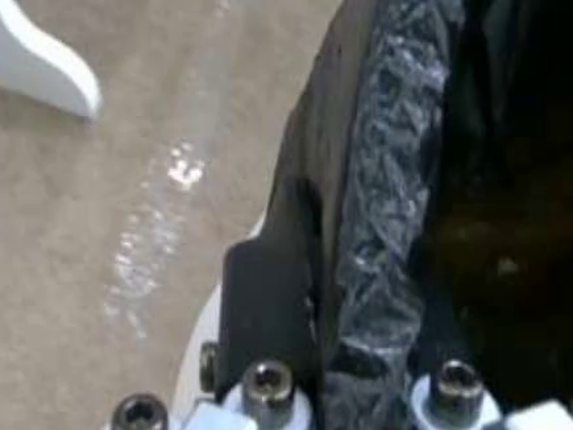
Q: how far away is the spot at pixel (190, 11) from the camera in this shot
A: 0.773 m
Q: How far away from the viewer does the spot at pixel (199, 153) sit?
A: 0.681 m
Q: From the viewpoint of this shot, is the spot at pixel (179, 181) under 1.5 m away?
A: Yep
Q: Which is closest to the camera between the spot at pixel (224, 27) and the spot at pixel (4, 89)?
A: The spot at pixel (4, 89)
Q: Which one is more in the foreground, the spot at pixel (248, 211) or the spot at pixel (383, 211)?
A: The spot at pixel (383, 211)
